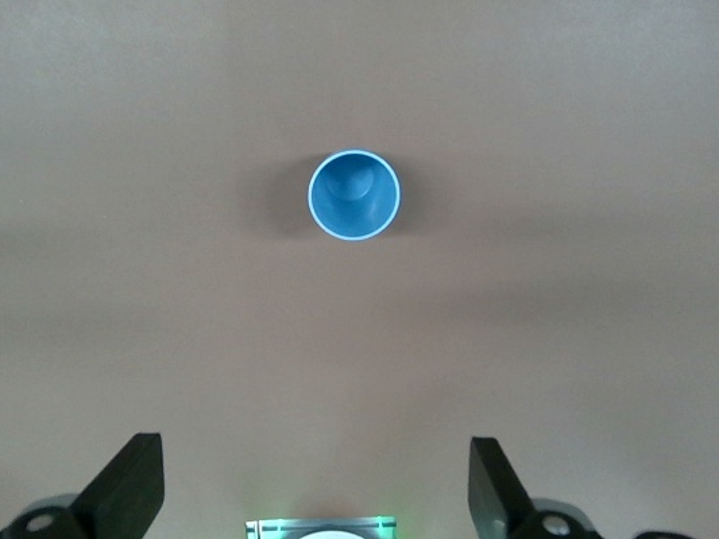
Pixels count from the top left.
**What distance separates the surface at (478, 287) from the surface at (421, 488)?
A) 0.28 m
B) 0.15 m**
A)

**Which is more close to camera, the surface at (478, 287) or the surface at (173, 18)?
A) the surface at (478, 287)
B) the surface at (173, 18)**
B)

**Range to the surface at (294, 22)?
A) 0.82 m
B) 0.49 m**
B)

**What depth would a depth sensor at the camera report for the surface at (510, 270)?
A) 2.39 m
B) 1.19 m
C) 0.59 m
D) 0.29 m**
C)

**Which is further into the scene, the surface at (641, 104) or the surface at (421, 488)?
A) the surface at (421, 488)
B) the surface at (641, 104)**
A)

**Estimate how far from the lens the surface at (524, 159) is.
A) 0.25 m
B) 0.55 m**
B)

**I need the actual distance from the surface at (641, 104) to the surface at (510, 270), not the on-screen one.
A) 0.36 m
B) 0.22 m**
B)

